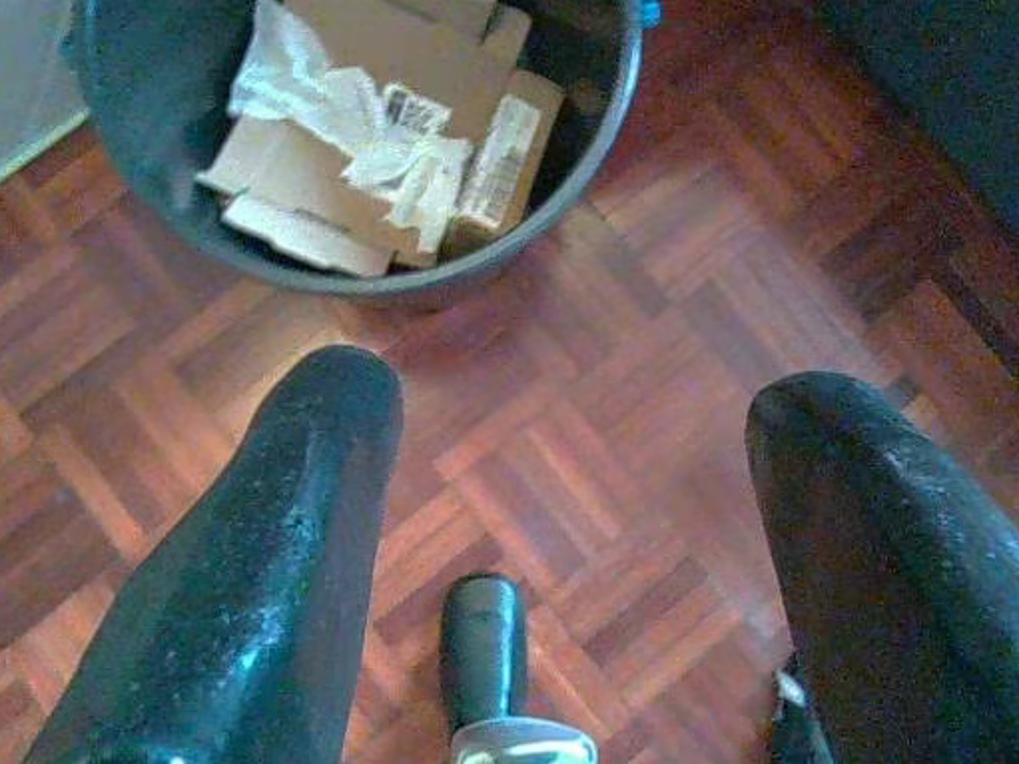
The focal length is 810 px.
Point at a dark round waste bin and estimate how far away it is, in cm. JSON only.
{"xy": [154, 34], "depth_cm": 46.5}
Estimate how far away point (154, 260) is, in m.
0.683
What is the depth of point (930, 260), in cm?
72.0
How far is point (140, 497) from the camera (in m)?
0.662
